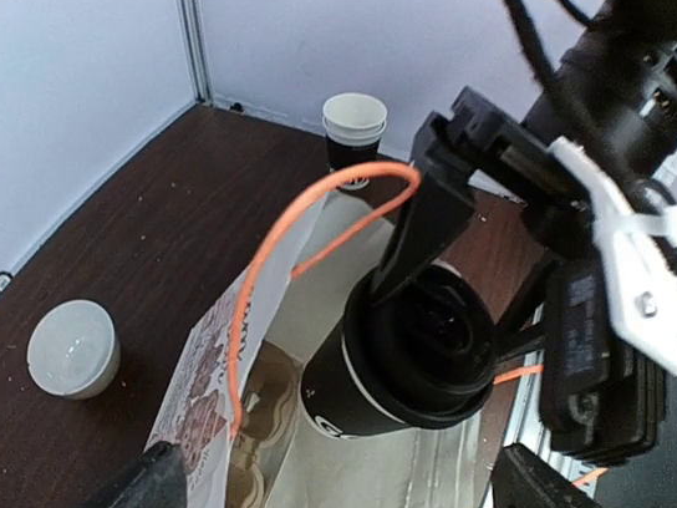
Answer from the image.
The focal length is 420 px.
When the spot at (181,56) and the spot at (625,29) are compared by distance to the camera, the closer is the spot at (625,29).
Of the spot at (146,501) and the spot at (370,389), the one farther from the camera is the spot at (370,389).
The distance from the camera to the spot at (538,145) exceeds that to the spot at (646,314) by two inches.
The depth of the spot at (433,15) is twenty-one inches.
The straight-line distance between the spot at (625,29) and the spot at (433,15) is twenty inches.
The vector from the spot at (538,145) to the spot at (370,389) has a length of five inches.
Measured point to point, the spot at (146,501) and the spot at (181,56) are thirty-three inches apart.
